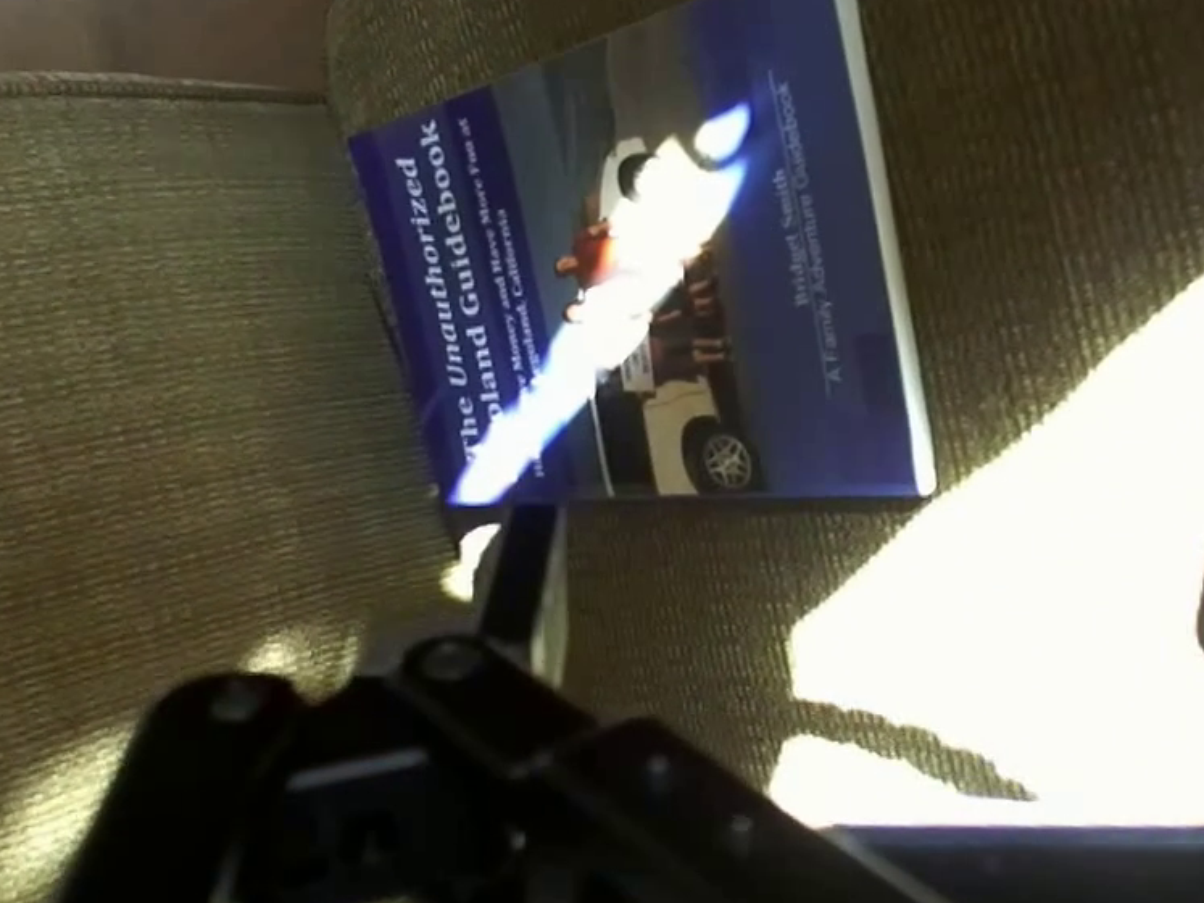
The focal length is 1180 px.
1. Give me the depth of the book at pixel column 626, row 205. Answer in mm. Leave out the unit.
391
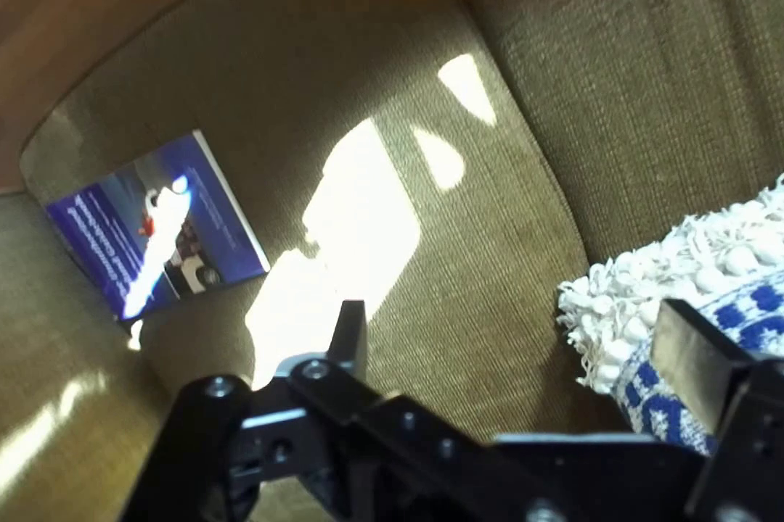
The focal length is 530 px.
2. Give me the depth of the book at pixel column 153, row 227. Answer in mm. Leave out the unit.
573
